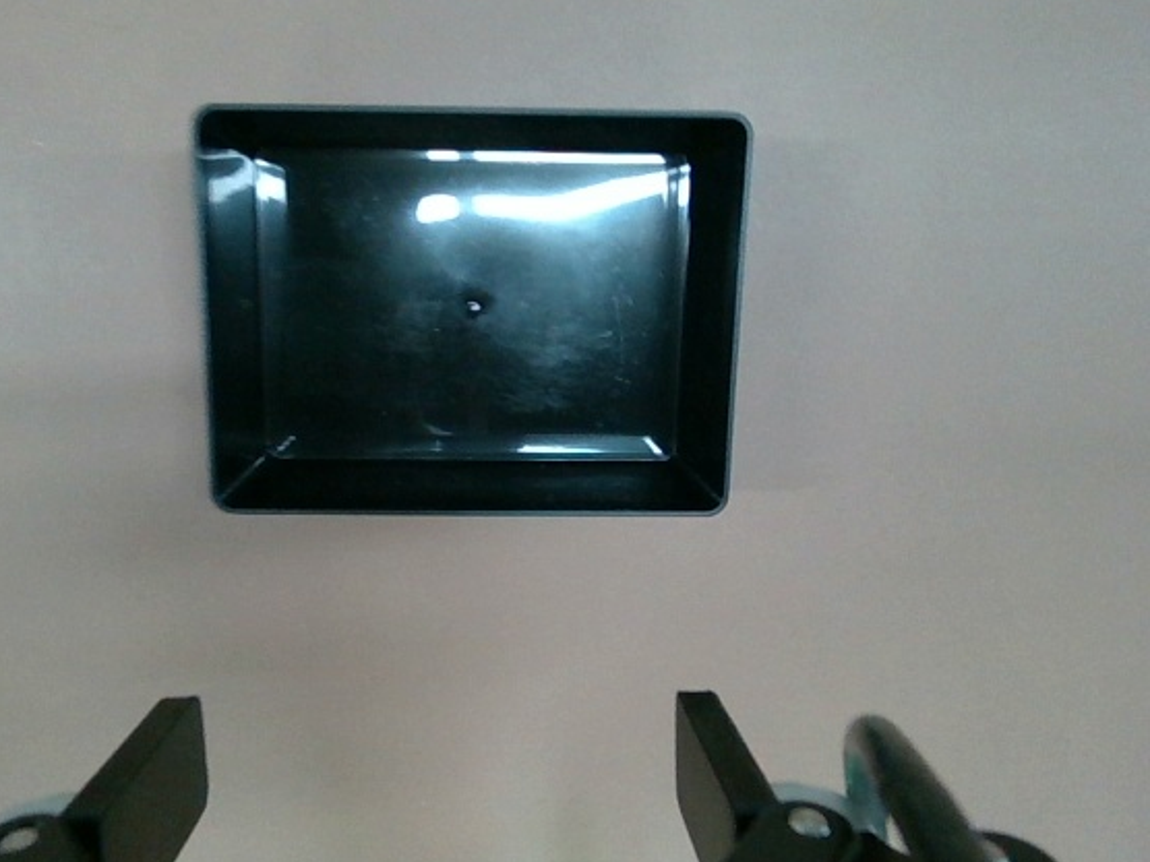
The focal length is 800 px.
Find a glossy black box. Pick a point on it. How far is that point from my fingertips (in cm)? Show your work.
Where the fingertips would meet: at (440, 705), depth ≈ 16.4 cm
Glossy black box: at (472, 309), depth ≈ 57.8 cm
Forward = object depth - fingertip depth = 57.8 - 16.4 = 41.4 cm
Right of the fingertips ≈ -0.4 cm
Down from the fingertips ≈ -13.6 cm
Straight-line distance = √(forward² + right² + down²) = √(41.4² + (-0.4)² + (-13.6)²) = 43.6 cm
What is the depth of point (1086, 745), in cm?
64.9
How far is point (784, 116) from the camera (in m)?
0.553
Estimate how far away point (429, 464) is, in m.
0.593
